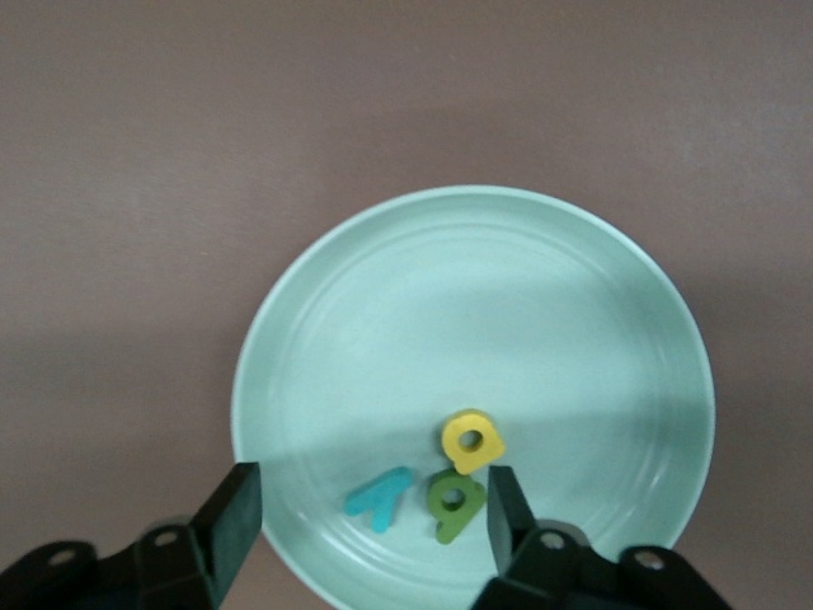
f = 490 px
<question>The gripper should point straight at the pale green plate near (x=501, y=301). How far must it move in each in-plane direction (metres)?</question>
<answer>Right 0.051 metres, up 0.056 metres.</answer>
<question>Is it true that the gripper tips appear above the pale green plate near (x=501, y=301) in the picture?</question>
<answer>No.</answer>
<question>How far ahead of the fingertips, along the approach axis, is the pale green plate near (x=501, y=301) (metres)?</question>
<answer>0.058 metres.</answer>
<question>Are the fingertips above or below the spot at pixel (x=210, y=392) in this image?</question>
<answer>Below.</answer>
